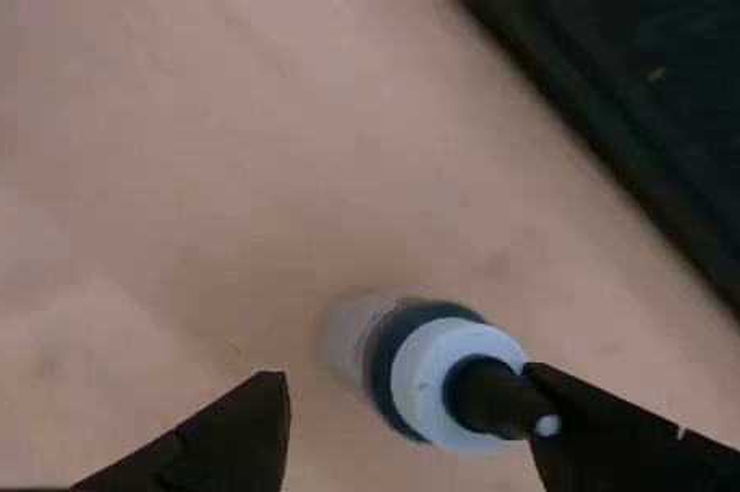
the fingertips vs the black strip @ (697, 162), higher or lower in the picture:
lower
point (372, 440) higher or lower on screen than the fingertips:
lower
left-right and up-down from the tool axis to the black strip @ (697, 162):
10.7 centimetres right, then 3.5 centimetres up
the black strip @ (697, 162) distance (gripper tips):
14.3 centimetres
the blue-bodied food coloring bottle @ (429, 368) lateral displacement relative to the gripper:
0.4 centimetres right
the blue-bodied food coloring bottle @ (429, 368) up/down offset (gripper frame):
0.6 centimetres up
